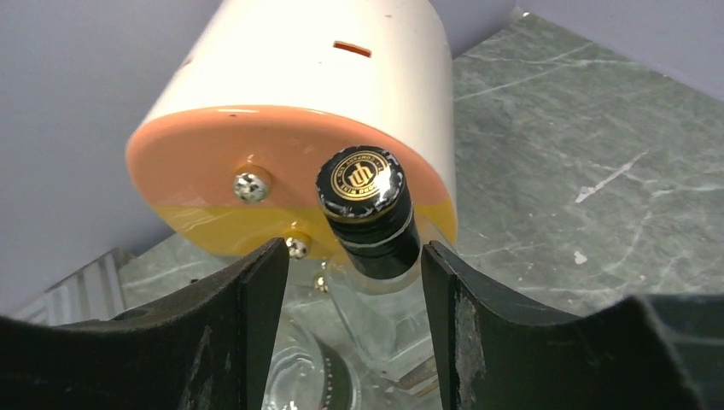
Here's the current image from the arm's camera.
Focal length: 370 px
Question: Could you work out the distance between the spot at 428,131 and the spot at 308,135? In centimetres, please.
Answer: 7.2 cm

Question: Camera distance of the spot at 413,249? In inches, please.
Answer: 5.3 in

